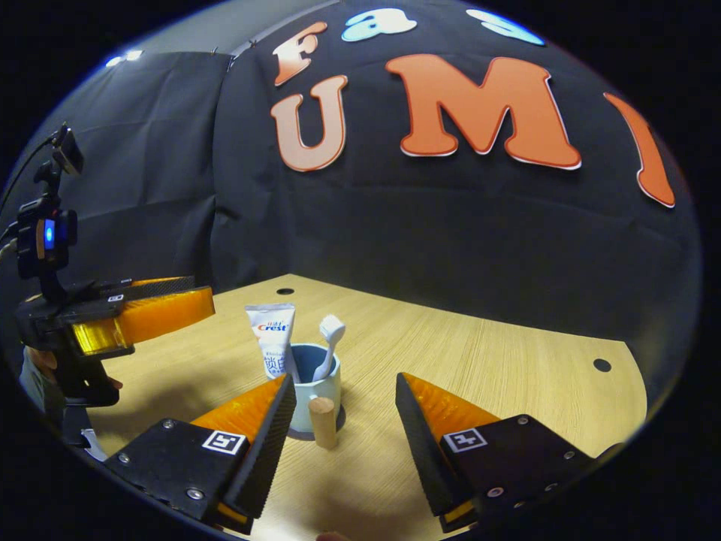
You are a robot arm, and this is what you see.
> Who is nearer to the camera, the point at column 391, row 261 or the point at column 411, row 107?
the point at column 411, row 107
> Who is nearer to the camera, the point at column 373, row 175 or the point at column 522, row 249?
the point at column 522, row 249
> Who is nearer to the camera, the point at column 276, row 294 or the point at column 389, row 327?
the point at column 389, row 327
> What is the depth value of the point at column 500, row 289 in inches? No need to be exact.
approx. 19 inches
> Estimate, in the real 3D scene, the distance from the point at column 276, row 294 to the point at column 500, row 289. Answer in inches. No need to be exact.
approx. 24 inches
